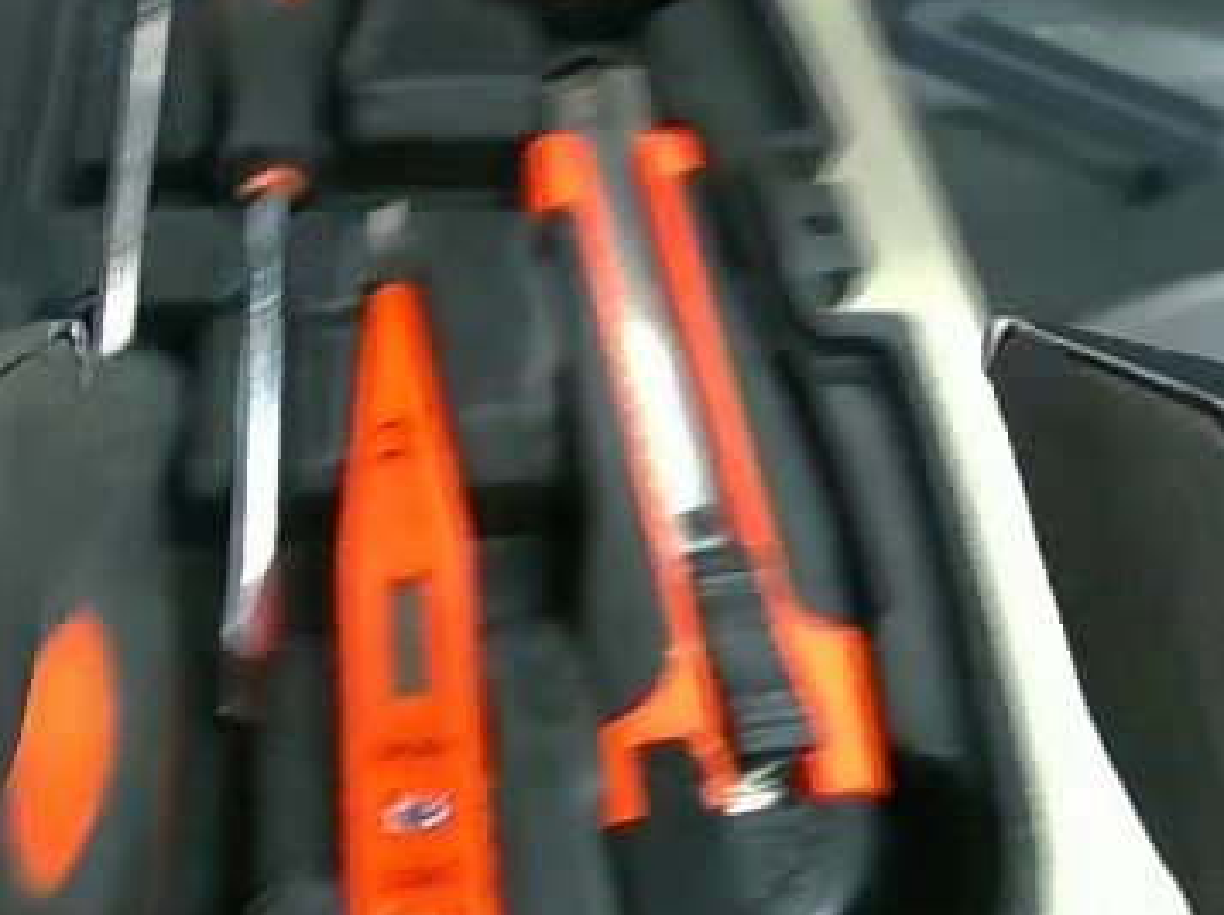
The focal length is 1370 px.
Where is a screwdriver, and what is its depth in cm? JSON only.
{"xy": [420, 879], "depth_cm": 15.8}
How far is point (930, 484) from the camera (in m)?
0.197
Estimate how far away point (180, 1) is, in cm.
26.6
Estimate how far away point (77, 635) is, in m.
0.168
